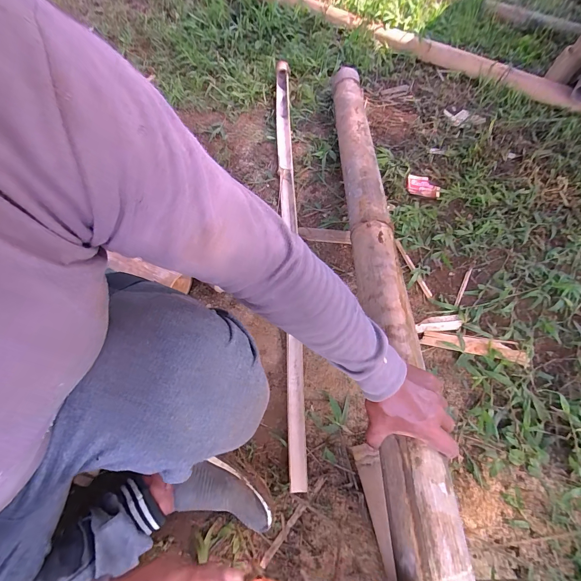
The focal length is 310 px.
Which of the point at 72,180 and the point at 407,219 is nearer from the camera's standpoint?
the point at 72,180

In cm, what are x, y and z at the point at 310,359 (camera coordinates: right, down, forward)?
(4.2, 14.6, 66.0)

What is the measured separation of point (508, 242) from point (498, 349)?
11.60 inches

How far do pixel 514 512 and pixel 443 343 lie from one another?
0.307 meters

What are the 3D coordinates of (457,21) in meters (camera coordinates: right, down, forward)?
(0.724, -1.166, 1.353)

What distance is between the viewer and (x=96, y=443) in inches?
10.52

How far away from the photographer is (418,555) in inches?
13.83

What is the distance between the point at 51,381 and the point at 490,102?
4.561ft

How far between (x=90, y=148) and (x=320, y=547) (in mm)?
625

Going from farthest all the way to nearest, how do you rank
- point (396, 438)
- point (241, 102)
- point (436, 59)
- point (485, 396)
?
point (436, 59)
point (241, 102)
point (485, 396)
point (396, 438)

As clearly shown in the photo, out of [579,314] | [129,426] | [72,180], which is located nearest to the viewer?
[72,180]

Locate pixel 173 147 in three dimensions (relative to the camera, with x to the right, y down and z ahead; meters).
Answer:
(-0.074, -0.091, 0.199)

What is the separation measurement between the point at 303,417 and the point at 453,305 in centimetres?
42.5

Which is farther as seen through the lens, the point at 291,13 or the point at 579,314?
the point at 291,13

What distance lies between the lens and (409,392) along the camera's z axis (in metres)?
0.406

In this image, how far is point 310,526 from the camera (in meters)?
0.525

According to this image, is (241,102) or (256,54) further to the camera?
(256,54)

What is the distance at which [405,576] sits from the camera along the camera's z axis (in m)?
0.350

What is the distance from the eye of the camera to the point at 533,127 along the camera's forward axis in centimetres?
101.1

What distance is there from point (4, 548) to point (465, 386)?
734 millimetres

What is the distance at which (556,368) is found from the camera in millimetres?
647

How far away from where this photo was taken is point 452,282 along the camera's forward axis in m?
0.743

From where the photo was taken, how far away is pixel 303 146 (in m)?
0.948
